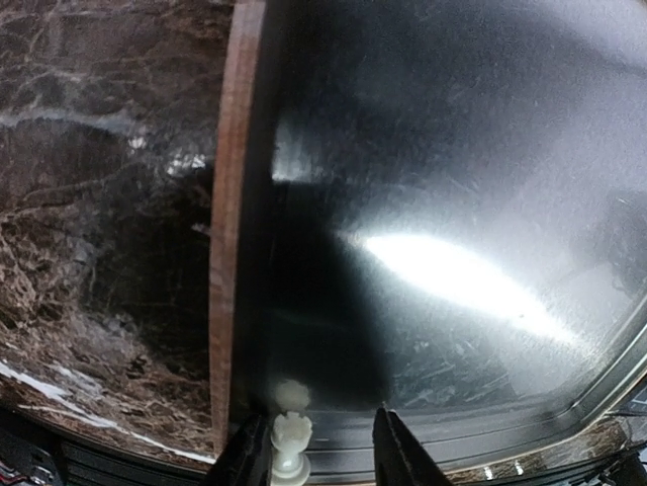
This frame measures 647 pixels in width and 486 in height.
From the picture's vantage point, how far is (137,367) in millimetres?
81

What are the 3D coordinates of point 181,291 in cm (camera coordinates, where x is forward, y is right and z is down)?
(6.8, -2.8, 1.0)

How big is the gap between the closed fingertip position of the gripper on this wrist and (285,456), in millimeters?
15

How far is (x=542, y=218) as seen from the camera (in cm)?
6.5

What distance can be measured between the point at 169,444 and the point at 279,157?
0.367ft

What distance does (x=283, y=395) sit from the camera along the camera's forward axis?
88 mm

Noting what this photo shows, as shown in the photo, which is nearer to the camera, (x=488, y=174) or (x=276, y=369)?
(x=488, y=174)

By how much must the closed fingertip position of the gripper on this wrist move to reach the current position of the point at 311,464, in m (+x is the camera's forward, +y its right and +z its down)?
(0.008, -0.003, 0.019)

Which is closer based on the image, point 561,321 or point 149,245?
point 149,245

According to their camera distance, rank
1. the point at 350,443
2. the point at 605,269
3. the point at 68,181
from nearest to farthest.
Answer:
the point at 68,181, the point at 605,269, the point at 350,443

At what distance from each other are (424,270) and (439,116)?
0.032 m

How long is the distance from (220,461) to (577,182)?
0.101 metres

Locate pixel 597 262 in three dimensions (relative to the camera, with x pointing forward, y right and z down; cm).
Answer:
(7.4, 7.8, 0.5)

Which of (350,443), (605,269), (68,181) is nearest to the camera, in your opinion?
(68,181)

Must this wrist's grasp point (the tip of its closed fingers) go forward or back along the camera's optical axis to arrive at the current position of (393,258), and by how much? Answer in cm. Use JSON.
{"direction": "back", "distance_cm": 2.5}

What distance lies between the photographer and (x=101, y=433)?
0.333ft

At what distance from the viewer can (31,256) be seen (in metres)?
0.060

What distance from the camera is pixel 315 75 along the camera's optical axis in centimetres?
4.9

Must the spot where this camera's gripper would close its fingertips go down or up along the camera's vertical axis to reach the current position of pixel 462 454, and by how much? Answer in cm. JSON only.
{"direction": "down", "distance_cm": 2.6}

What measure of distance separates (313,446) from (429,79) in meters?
0.110

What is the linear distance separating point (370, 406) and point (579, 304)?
7.1 centimetres

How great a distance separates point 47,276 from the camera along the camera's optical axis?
0.063 metres

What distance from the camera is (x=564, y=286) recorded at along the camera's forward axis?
0.253ft

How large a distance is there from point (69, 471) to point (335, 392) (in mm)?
167

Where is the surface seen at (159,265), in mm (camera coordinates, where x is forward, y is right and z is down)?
(64, -31, 4)

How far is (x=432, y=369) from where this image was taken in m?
0.088

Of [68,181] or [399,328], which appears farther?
[399,328]
